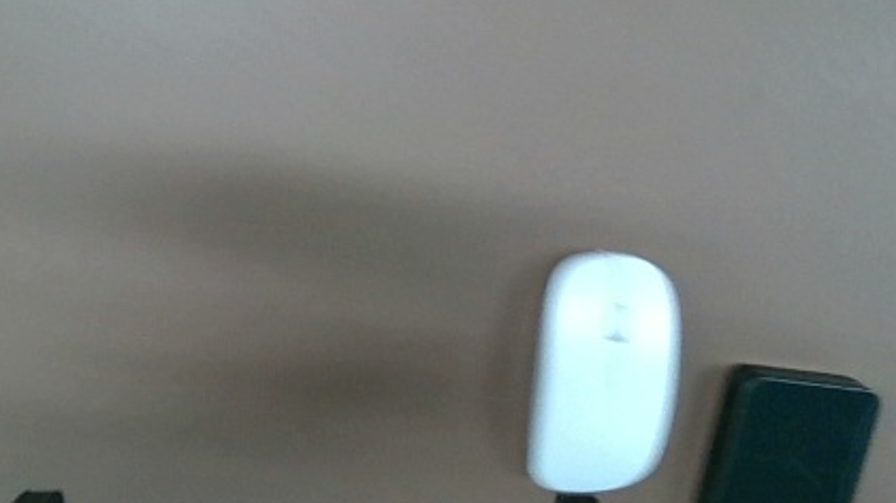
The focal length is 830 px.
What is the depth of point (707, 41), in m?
0.356
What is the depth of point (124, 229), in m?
0.342
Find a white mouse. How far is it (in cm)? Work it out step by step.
Position in the image: (604, 393)
Edge pixels: (537, 367), (677, 381)
Span in pixels = √((677 − 537)² + (381 − 367)²) = 141 px
Physical span ≈ 6.2 cm
Distance = focal length × physical span / span in pixels = 830 × 6.2 / 141 = 36.5 cm
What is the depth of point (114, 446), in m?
0.361
